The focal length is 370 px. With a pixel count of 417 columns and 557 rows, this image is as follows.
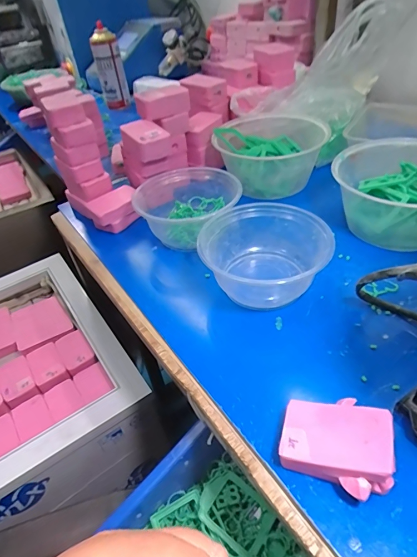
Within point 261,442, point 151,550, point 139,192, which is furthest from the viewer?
point 139,192

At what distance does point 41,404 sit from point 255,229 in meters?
0.400

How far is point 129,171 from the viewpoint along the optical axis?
547mm

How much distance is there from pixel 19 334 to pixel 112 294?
29.0 cm

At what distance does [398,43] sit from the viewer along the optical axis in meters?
0.717

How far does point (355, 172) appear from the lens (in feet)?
1.608

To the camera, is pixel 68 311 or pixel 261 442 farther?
pixel 68 311

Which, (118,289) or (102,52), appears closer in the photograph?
(118,289)

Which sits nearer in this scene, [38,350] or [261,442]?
[261,442]

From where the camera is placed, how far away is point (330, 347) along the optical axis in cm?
34.4

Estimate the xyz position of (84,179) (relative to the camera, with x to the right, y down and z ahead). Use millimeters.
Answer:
(-174, -140, 525)

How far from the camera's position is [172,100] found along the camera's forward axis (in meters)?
0.525

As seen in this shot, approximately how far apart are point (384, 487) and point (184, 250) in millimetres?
322

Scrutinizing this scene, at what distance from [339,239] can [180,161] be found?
0.261m

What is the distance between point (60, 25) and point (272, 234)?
3.499 ft

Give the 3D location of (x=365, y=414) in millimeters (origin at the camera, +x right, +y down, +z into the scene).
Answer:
(111, 96, 264)

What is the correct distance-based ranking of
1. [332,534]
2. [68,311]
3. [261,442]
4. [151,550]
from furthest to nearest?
[68,311], [261,442], [332,534], [151,550]

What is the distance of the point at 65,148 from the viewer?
0.494 metres

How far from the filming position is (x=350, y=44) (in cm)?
59.4

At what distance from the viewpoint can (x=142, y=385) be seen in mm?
505

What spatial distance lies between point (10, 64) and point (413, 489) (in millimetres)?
1288

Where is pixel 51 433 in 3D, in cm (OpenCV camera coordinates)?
(-19.8, 19.6, 47.3)

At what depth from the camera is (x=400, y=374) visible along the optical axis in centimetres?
31.5
